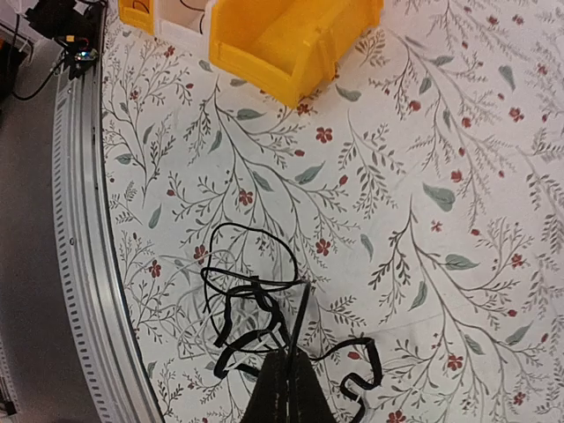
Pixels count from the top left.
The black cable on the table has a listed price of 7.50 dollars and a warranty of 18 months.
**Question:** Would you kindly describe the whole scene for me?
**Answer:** The view looks down at a tabletop with a floral pattern and a ridged edge along the left side. Yellow containers sit near the top, and a loose tangle of black and whitish cables lies lower down. Dark gripper parts reach in from the bottom edge.

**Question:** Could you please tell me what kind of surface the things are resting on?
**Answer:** They are on a table with a pale covering patterned with flowers, leaves and sprigs.

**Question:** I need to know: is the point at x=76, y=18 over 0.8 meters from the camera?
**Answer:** no

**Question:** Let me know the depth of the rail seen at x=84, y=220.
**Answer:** 0.351 meters

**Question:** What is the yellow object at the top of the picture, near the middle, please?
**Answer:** An open yellow bin

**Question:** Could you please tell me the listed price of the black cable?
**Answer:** 7.50 dollars

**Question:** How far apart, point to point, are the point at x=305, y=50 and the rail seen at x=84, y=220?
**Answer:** 0.351 meters

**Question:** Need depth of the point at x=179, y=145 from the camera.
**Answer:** 0.321 meters

